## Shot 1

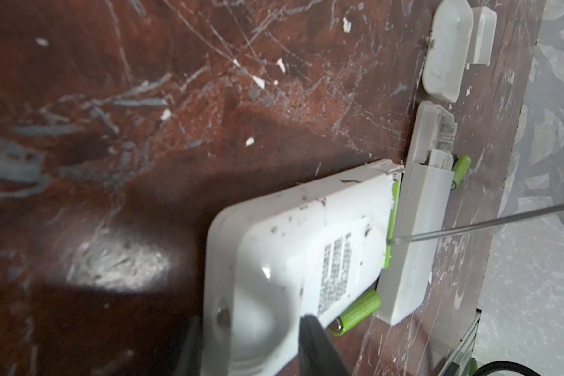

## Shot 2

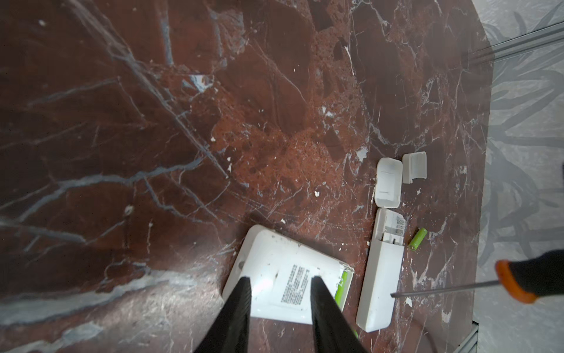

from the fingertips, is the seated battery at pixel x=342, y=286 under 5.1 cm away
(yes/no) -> No.
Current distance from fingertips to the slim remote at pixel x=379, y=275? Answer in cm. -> Roughly 17 cm.
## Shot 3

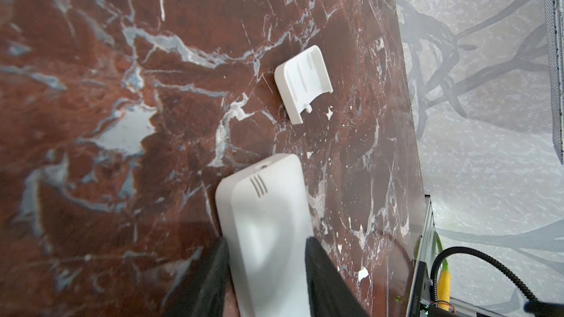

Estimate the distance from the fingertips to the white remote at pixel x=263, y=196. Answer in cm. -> Roughly 2 cm.
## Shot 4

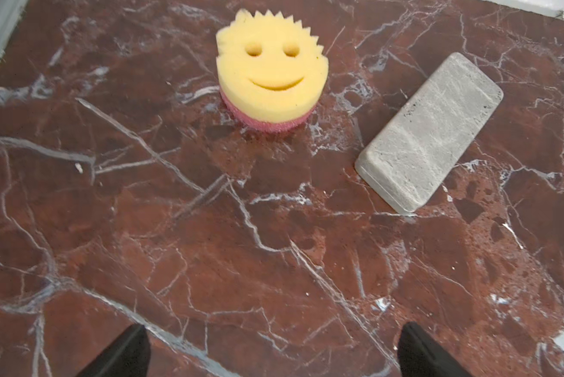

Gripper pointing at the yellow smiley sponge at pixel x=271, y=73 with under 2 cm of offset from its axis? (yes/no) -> No.
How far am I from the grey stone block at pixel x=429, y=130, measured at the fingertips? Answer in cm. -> Roughly 24 cm.
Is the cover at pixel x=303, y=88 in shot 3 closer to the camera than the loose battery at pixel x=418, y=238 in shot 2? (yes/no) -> Yes.
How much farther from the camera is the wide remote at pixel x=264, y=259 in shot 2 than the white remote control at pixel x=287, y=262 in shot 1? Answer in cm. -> 4 cm.
